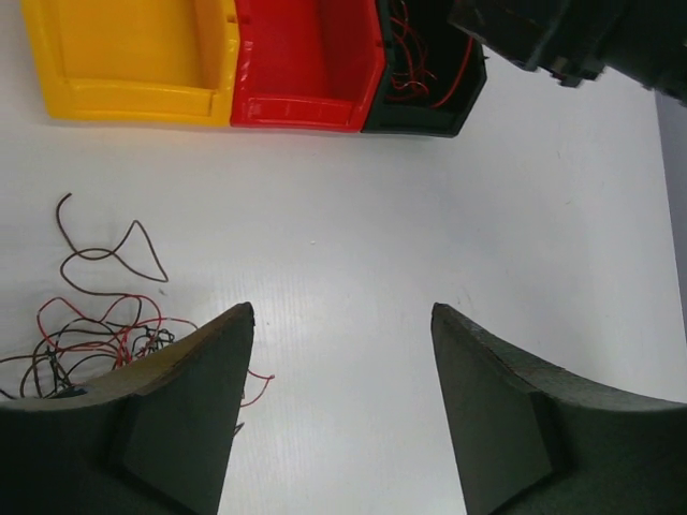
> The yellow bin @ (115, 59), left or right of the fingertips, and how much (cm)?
left: 17.4
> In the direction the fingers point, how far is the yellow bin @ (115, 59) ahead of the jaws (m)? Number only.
0.240
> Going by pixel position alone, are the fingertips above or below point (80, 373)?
above
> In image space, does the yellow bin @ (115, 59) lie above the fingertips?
yes
